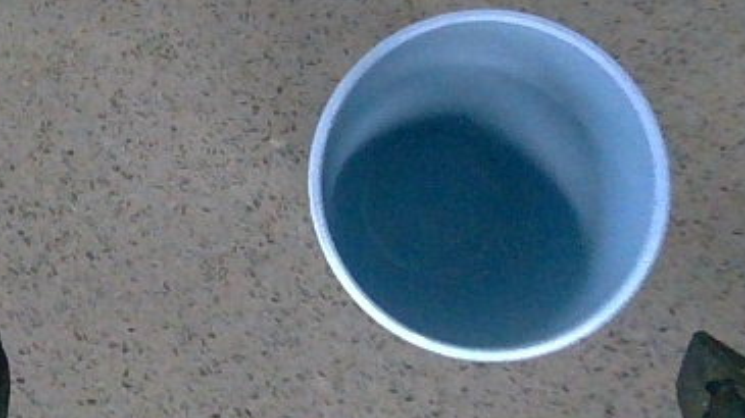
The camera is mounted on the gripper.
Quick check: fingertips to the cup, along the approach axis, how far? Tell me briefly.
The axial distance from the jaws to the cup is 0.166 meters.
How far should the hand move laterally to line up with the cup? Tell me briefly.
Laterally, the cup lies away from the gripper tips by 0.070 meters to the right.
